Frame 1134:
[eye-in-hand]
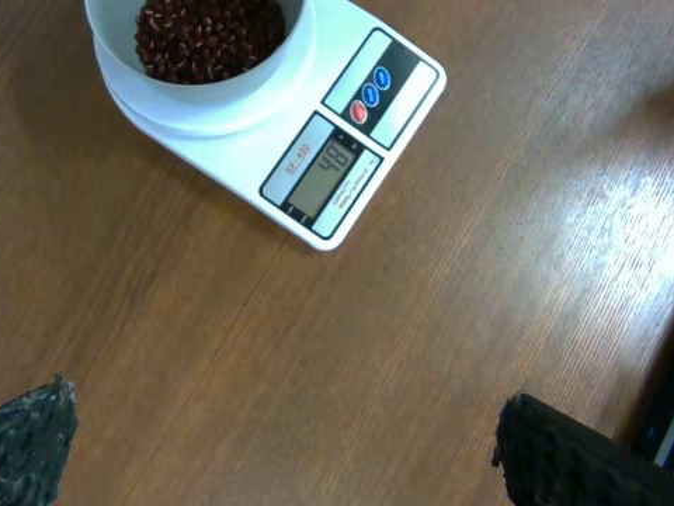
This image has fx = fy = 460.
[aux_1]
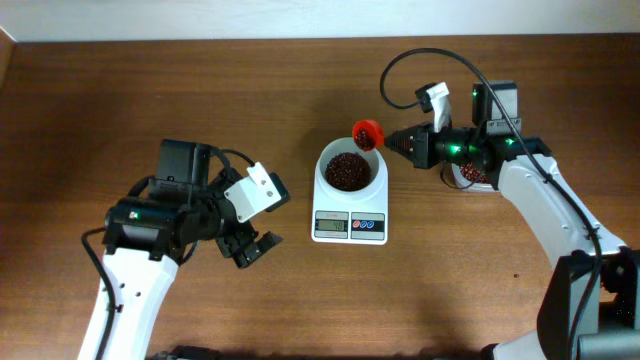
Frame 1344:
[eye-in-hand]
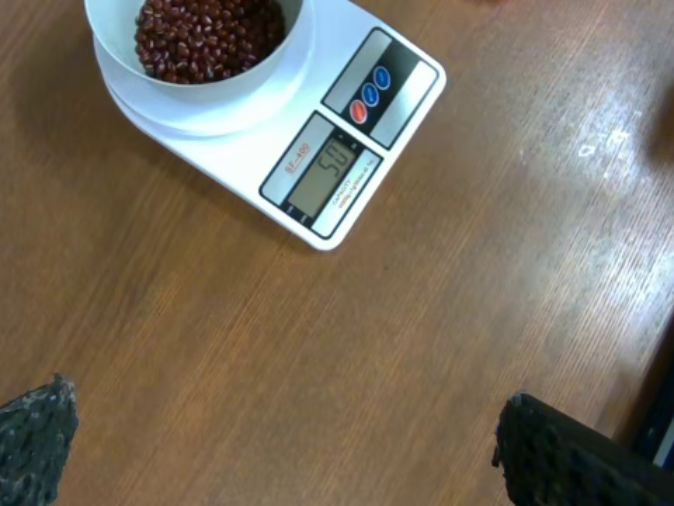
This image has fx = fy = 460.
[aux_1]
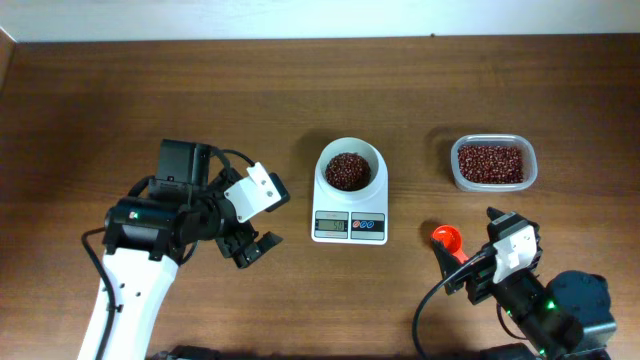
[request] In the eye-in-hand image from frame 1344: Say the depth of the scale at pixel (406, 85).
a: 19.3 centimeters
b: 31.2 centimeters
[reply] b
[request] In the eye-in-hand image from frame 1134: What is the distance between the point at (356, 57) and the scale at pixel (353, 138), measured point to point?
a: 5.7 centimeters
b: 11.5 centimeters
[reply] a
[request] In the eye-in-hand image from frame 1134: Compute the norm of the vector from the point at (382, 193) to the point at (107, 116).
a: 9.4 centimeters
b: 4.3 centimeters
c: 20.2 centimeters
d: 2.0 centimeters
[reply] c
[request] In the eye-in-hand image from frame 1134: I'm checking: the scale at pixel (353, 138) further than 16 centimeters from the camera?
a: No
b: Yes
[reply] b
